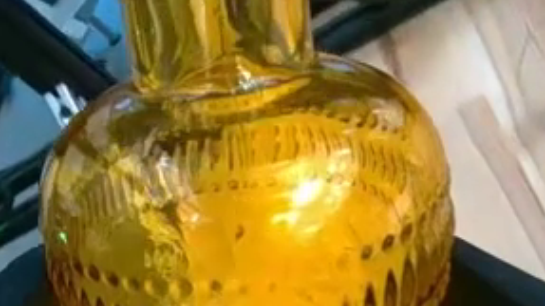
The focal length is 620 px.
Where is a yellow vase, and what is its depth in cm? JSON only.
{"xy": [247, 219], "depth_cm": 7.3}
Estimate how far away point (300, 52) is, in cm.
8.3
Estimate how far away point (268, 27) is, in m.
0.08
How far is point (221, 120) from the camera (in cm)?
7.7
